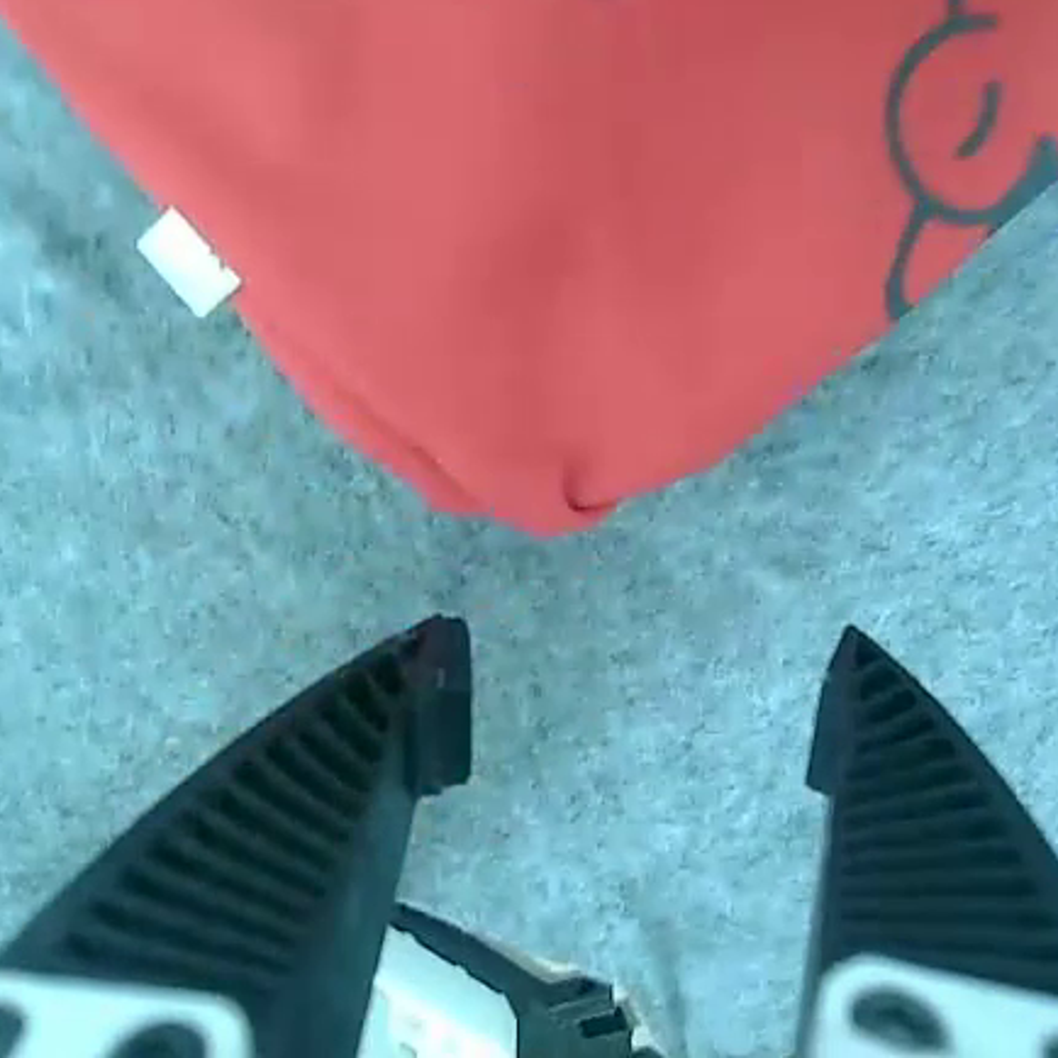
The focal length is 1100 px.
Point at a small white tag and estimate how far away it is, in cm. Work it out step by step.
Location: (174, 247)
Edges: (153, 225), (222, 302)
Size in the image = √((222 - 153)² + (302 - 225)²) = 103 px
Actual size ≈ 1.5 cm
Depth = focal length · actual size / size in the image = 1100 · 1.5 / 103 = 16.0 cm
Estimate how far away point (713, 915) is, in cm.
26.0
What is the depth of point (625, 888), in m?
0.257
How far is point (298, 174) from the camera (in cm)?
15.2
